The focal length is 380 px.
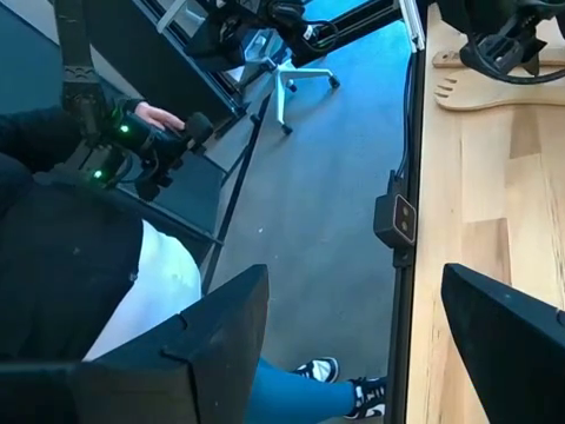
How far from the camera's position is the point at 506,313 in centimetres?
7.0

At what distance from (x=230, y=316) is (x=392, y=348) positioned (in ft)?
1.114

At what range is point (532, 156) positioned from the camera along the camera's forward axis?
369 millimetres

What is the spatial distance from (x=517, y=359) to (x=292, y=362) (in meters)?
1.525

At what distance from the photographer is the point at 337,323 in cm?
143.8

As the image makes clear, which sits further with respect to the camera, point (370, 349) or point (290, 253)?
point (290, 253)

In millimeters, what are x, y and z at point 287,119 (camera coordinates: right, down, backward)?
(40, -589, -2439)

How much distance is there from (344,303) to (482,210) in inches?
44.85

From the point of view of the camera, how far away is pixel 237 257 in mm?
2069

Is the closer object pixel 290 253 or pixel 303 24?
pixel 303 24

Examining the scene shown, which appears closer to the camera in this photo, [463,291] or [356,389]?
[463,291]

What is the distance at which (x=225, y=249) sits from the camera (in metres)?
2.183

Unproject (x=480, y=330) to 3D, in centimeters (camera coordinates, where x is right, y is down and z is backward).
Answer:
(4.4, 2.7, -8.1)

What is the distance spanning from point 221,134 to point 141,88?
65.9cm

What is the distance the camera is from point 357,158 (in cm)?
181.9

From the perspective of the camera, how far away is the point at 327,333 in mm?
1443

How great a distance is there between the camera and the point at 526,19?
336 mm

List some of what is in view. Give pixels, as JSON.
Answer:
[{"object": "person", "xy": [47, 236]}]
